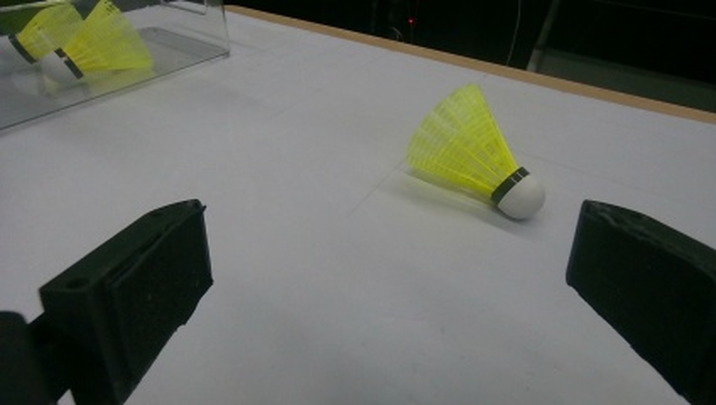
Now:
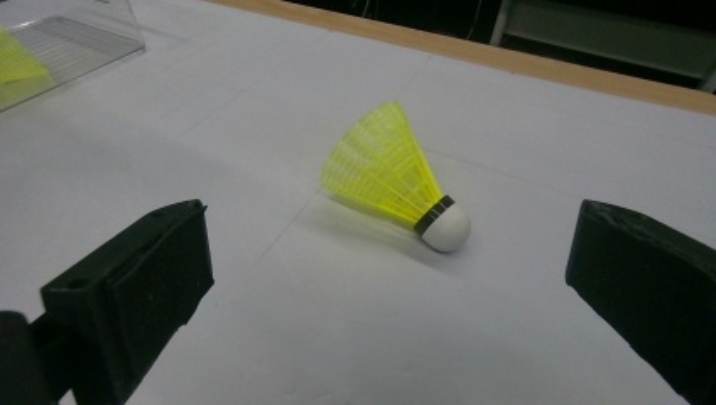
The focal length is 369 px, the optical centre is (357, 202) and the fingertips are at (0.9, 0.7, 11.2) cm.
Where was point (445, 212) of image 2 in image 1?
[522, 181]
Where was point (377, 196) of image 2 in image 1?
[460, 163]
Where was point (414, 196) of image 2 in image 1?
[494, 164]
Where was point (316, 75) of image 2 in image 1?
[383, 82]
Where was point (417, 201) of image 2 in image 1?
[496, 169]
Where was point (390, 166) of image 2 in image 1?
[475, 136]
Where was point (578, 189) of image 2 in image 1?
[635, 183]
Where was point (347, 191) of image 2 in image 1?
[431, 159]
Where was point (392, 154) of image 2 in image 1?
[477, 126]
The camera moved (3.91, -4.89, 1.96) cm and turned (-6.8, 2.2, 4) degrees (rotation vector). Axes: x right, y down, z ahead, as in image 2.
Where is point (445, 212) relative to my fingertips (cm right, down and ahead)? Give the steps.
In image 1: (522, 181)
Lens distortion: small
Corrected for the turn = (522, 181) rotated by (6.8, -2.2, -4) degrees = (504, 126)
Disparity in y = 126 - 212 = -86 px
Pixels from centre = 126 - 202 = -76 px
Depth = (focal length * move down - pixels from centre * move ahead) / disparity = (369 * (-4.89) - (-76) * 1.96) / (-86) = (-1804.41 - (-148.96)) / (-86) = -1655.45 / (-86) = 19.2 cm
Right of the camera = (x - centre x) * depth / focal length = (445 - 357) * 19.2 / 369 = 4.6 cm
Down from the camera = (y - centre y) * depth / focal length = (212 - 202) * 19.2 / 369 = 0.5 cm
Offset = (right, down, depth) - fingertips = (4.6, 0.5, 19.2) - (0.9, 0.7, 11.2) = (3.7, -0.2, 8.0) cm
Between the fingers? no
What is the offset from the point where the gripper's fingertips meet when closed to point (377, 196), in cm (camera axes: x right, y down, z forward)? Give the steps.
In image 1: (460, 163)
Lens distortion: small
Corrected for the turn = (460, 163) rotated by (6.8, -2.2, -4) degrees = (442, 112)
Disparity in y = 112 - 196 = -84 px
Pixels from centre = 112 - 202 = -90 px
Depth = (focal length * move down - pixels from centre * move ahead) / disparity = (369 * (-4.89) - (-90) * 1.96) / (-84) = (-1804.41 - (-176.4)) / (-84) = -1628.01 / (-84) = 19.4 cm
Right of the camera = (x - centre x) * depth / focal length = (377 - 357) * 19.4 / 369 = 1.1 cm
Down from the camera = (y - centre y) * depth / focal length = (196 - 202) * 19.4 / 369 = -0.3 cm
Offset = (right, down, depth) - fingertips = (1.1, -0.3, 19.4) - (0.9, 0.7, 11.2) = (0.2, -1.0, 8.2) cm
Between the fingers? no
